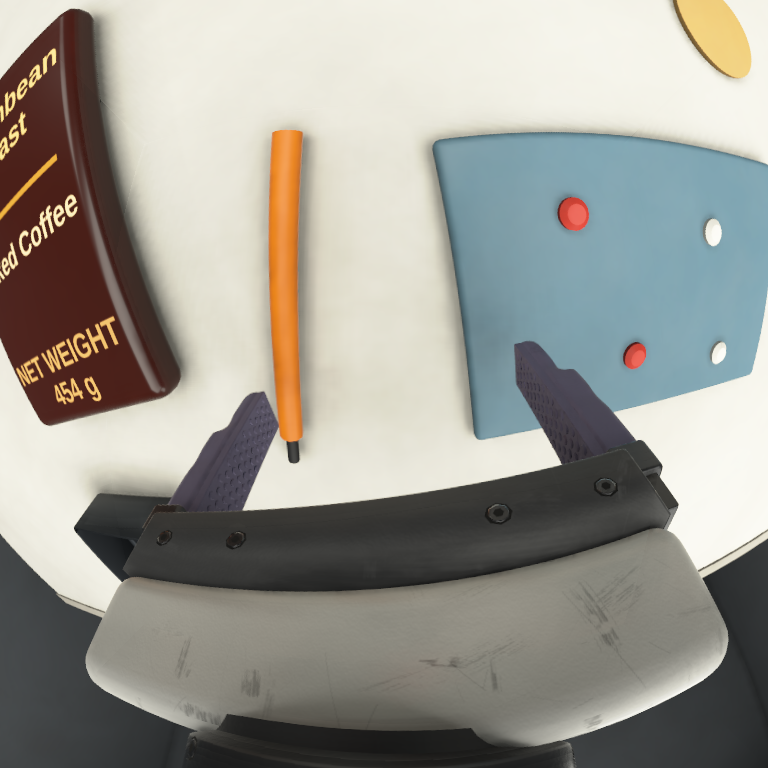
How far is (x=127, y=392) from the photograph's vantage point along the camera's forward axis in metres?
0.167

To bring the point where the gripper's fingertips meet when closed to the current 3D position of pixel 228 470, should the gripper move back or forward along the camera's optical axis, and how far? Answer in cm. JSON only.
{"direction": "back", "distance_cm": 4.0}

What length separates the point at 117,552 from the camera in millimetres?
261

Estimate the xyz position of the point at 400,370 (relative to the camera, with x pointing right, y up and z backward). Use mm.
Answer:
(9, 7, -188)

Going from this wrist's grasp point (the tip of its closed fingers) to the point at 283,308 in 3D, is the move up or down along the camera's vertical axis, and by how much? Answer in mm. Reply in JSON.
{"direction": "up", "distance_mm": 37}

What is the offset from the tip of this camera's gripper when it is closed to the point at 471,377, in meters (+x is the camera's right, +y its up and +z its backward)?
(0.043, 0.005, -0.027)

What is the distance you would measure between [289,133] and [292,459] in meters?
0.175

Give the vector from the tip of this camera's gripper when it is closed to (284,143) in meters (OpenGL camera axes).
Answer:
(-0.044, 0.103, 0.031)

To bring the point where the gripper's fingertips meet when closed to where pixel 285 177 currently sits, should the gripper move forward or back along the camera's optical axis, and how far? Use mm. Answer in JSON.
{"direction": "back", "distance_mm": 23}

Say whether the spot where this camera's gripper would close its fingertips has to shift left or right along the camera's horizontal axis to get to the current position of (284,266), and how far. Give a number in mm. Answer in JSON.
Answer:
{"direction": "left", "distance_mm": 47}

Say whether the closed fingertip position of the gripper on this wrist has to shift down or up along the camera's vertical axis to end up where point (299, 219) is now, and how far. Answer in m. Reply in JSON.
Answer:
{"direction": "up", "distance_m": 0.078}

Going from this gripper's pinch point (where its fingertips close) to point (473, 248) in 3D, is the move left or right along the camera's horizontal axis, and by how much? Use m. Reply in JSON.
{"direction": "right", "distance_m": 0.038}

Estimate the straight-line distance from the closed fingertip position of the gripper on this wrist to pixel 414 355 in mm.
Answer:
38

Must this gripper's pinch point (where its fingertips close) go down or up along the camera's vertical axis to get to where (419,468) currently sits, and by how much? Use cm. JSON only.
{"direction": "down", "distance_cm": 5.2}

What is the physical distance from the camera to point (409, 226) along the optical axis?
152 millimetres

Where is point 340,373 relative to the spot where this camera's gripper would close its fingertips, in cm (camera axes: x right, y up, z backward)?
(-2.6, 0.7, -3.7)

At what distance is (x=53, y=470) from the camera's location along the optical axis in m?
0.252

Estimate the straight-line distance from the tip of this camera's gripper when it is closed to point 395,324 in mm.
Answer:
39
